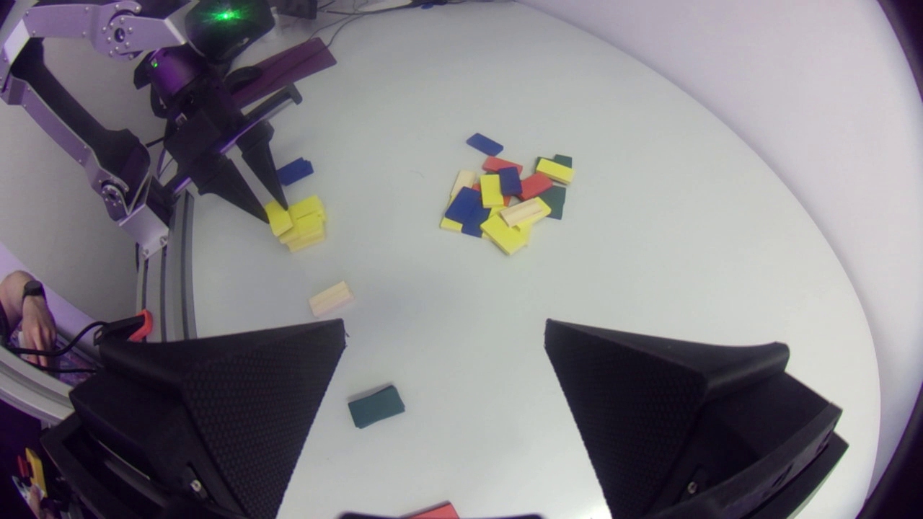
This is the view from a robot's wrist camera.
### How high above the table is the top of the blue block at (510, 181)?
17 millimeters.

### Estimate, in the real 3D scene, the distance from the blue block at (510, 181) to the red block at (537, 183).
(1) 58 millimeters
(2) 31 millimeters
2

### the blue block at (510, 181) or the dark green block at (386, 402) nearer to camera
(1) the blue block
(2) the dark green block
2

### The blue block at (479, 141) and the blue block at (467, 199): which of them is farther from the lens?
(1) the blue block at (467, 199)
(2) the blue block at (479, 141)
2

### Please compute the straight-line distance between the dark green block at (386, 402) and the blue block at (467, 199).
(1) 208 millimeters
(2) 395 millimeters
1

